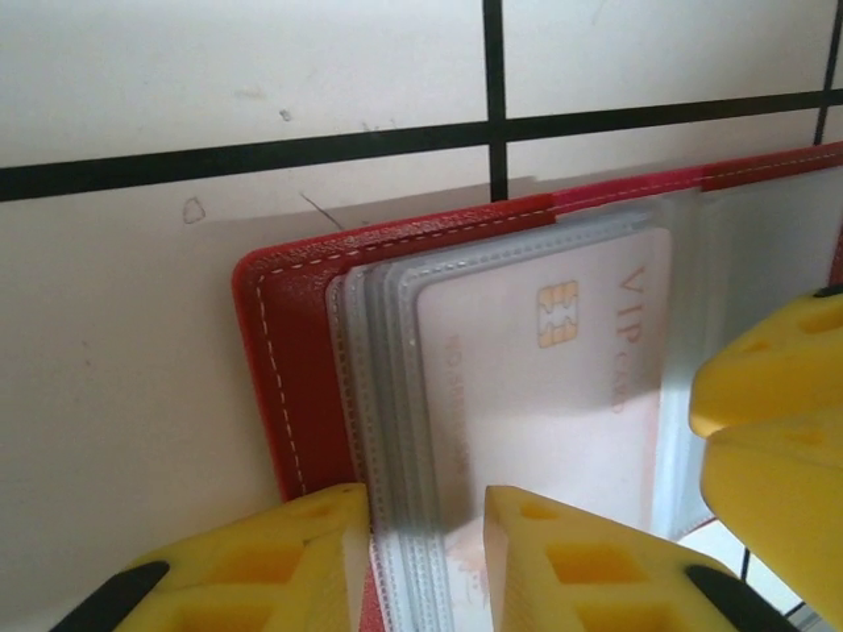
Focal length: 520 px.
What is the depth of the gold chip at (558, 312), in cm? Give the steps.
Real span ≈ 1.1 cm
Opposite edges: (558, 283), (558, 342)
Apparent span = 342 − 283 = 59 px
Depth = focal length × real span ÷ apparent span = 520 × 1.1 ÷ 59 = 9.7 cm
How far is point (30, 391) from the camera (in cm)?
7.0
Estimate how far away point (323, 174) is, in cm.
8.0
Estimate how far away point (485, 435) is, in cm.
9.4
